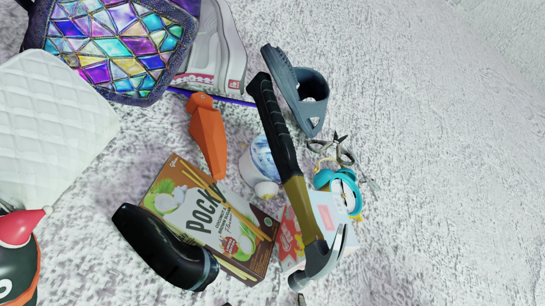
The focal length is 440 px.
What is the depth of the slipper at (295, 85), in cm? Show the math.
Edges: (266, 43), (316, 134)
True size across the line of sight ≈ 18.0 cm
Size in pixels = √((316 − 266)² + (134 − 43)²) = 104 px
Distance = focal length × true size ÷ size in pixels = 440 × 18.0 ÷ 104 = 76.2 cm
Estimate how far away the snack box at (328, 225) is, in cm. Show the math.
Edges: (274, 246), (351, 222)
True size across the line of sight ≈ 12.0 cm
Size in pixels = √((351 − 274)² + (246 − 222)²) = 81 px
Distance = focal length × true size ÷ size in pixels = 440 × 12.0 ÷ 81 = 65.2 cm
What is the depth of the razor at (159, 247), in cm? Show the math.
Edges: (112, 216), (212, 281)
True size across the line of sight ≈ 14.3 cm
Size in pixels = √((212 − 112)² + (281 − 216)²) = 119 px
Distance = focal length × true size ÷ size in pixels = 440 × 14.3 ÷ 119 = 52.9 cm
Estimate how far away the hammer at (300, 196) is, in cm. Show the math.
Edges: (259, 72), (304, 286)
True size across the line of sight ≈ 31.5 cm
Size in pixels = √((304 − 259)² + (286 − 72)²) = 219 px
Distance = focal length × true size ÷ size in pixels = 440 × 31.5 ÷ 219 = 63.3 cm
